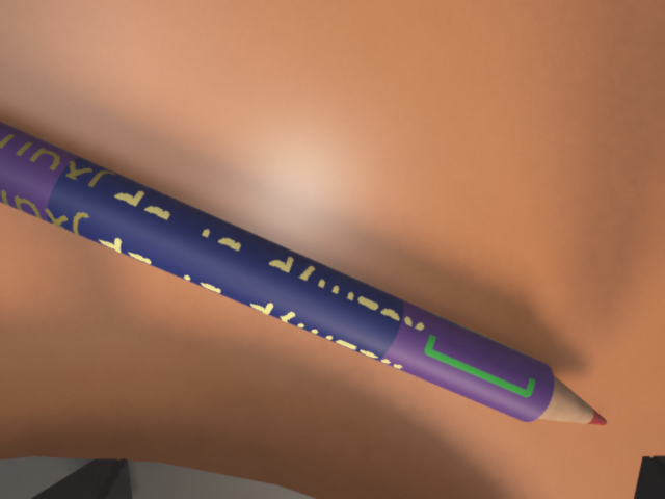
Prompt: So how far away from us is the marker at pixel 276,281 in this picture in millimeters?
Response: 80 millimeters

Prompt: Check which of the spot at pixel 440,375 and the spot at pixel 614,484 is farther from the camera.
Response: the spot at pixel 614,484

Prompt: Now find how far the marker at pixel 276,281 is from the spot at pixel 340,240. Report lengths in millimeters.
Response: 16 millimeters

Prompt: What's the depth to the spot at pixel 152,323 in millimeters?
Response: 94 millimeters

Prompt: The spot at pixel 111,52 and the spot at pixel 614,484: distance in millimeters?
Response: 129 millimeters

